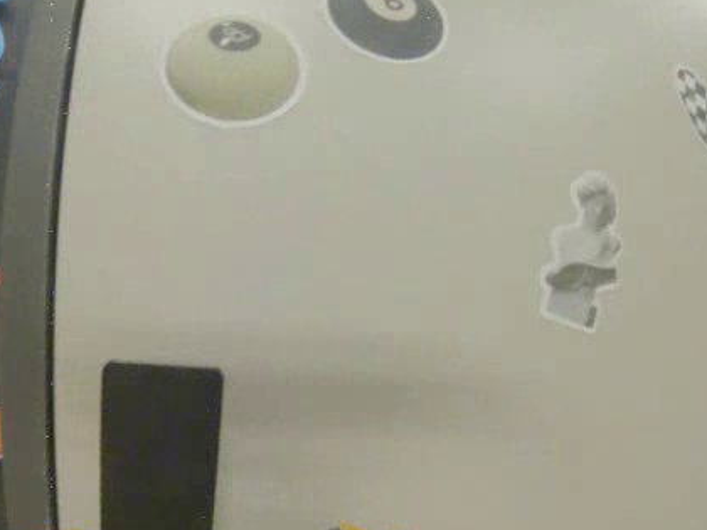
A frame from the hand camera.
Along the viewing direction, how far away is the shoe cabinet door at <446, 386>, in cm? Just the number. 17.2
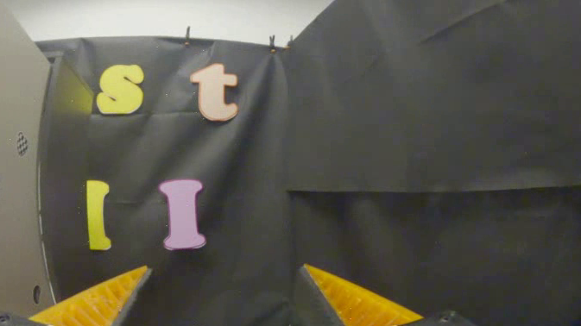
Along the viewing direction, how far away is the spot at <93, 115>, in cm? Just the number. 92.9
